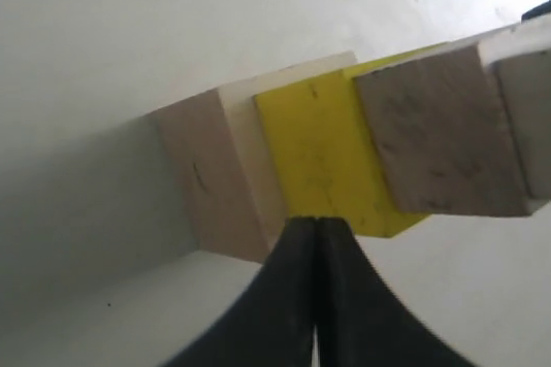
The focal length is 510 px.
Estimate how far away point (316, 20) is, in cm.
34.4
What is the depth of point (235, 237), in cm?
23.4
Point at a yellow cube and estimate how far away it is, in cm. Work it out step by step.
Location: (324, 159)
Edge pixels: (346, 68), (388, 237)
Span in the image = √((388 - 346)² + (237 - 68)²) = 174 px
Real span ≈ 5.9 cm
Distance = focal length · real span / span in the image = 510 · 5.9 / 174 = 17.3 cm
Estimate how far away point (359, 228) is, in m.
0.18
